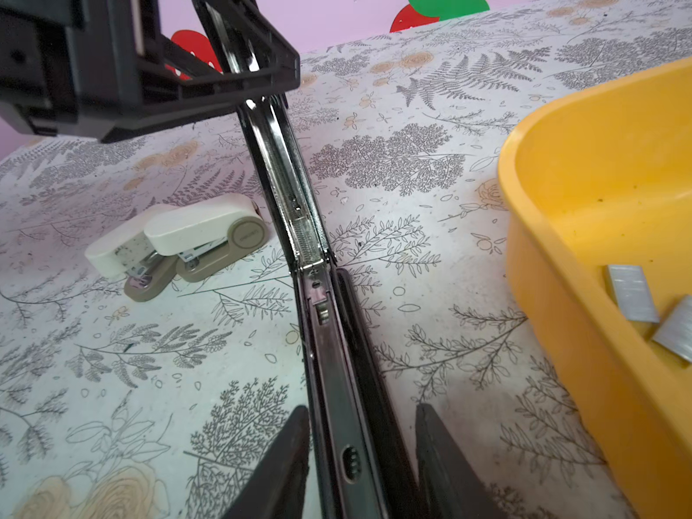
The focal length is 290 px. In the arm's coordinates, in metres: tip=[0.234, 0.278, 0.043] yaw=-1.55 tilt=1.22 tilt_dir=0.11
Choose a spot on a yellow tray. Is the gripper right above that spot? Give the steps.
Yellow tray: at (537, 113)
Spot straight below the gripper: (371, 435)
Error right in the picture ≈ 0.083 m
Error up in the picture ≈ 0.092 m
Picture right, in the arm's axes = (cos(yaw), sin(yaw)) = (cos(-1.55), sin(-1.55)) = (0.021, -1.000)
Picture up, in the arm's axes = (-sin(yaw), cos(yaw)) = (1.000, 0.021)
Move = error right * picture right + error up * picture up = 0.083 * (0.021, -1.000) + 0.092 * (1.000, 0.021) = (0.094, -0.081) m
New position = tip + move = (0.234, 0.278) + (0.094, -0.081) = (0.328, 0.197) m
Length of the move = sqrt(0.094^2 + (-0.081)^2) = 0.124 m
Lined up (within 0.02 m)? 0.124 >= 0.02, so no
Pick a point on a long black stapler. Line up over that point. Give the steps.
Long black stapler: at (297, 218)
Spot straight below the gripper: (371, 435)
Error right in the picture ≈ -0.034 m
Error up in the picture ≈ 0.096 m
Picture right, in the arm's axes = (cos(yaw), sin(yaw)) = (cos(-1.55), sin(-1.55)) = (0.021, -1.000)
Picture up, in the arm's axes = (-sin(yaw), cos(yaw)) = (1.000, 0.021)
Move = error right * picture right + error up * picture up = -0.034 * (0.021, -1.000) + 0.096 * (1.000, 0.021) = (0.095, 0.036) m
New position = tip + move = (0.234, 0.278) + (0.095, 0.036) = (0.329, 0.314) m
Length of the move = sqrt(0.095^2 + 0.036^2) = 0.102 m
Already lined up (within 0.02 m)? 0.102 >= 0.02, so no
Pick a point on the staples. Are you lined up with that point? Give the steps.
Staples: at (690, 328)
Spot straight below the gripper: (371, 435)
Error right in the picture ≈ 0.124 m
Error up in the picture ≈ 0.028 m
Picture right, in the arm's axes = (cos(yaw), sin(yaw)) = (cos(-1.55), sin(-1.55)) = (0.021, -1.000)
Picture up, in the arm's axes = (-sin(yaw), cos(yaw)) = (1.000, 0.021)
Move = error right * picture right + error up * picture up = 0.124 * (0.021, -1.000) + 0.028 * (1.000, 0.021) = (0.031, -0.123) m
New position = tip + move = (0.234, 0.278) + (0.031, -0.123) = (0.265, 0.155) m
Length of the move = sqrt(0.031^2 + (-0.123)^2) = 0.127 m
Lined up (within 0.02 m)? 0.127 >= 0.02, so no
